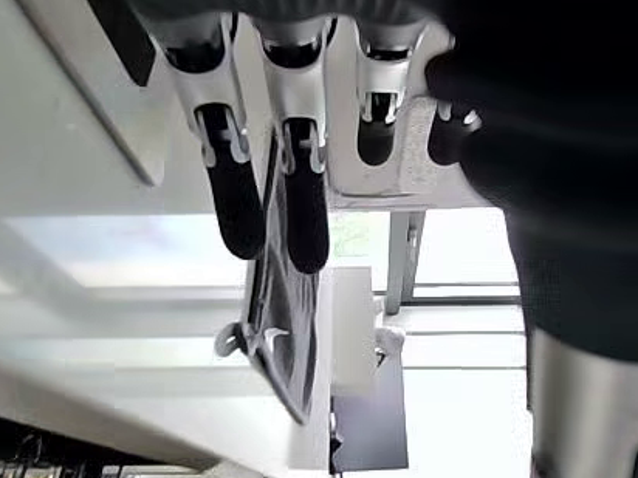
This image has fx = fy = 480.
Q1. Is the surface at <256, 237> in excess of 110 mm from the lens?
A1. Yes

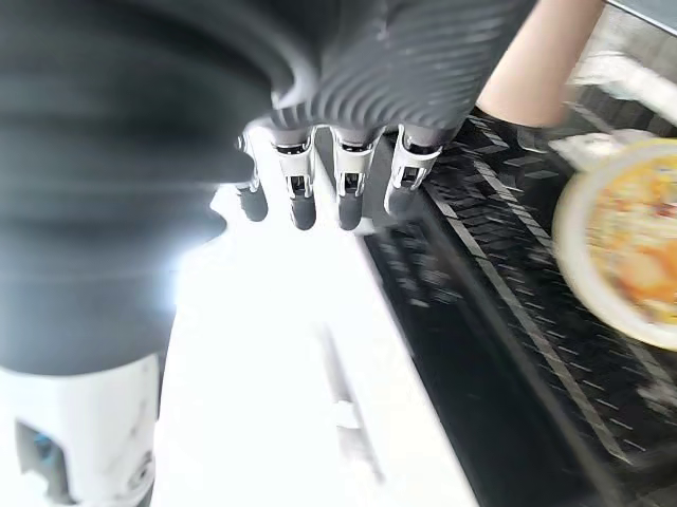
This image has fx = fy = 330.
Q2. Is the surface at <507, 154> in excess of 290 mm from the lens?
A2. Yes

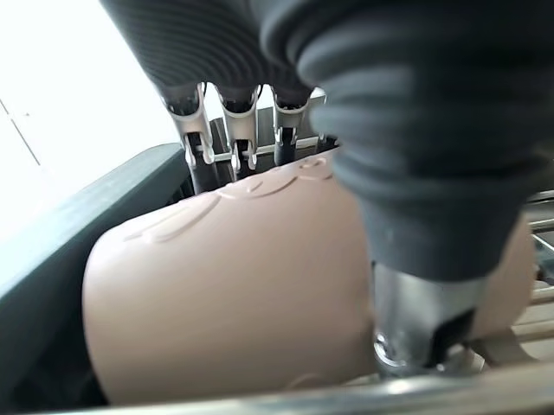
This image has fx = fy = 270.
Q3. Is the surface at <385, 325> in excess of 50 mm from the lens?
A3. Yes

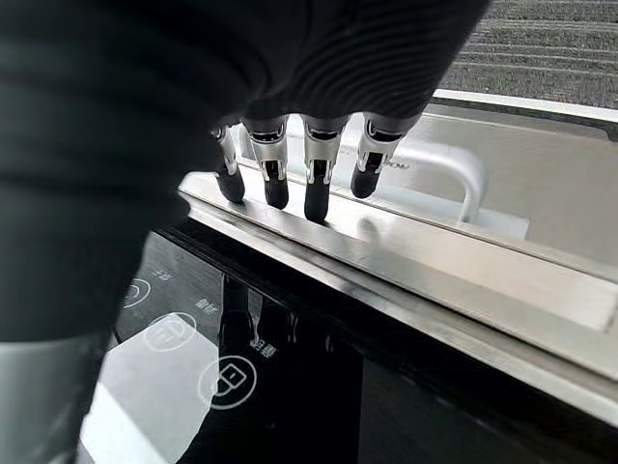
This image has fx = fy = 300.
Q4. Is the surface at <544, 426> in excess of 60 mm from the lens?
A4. Yes

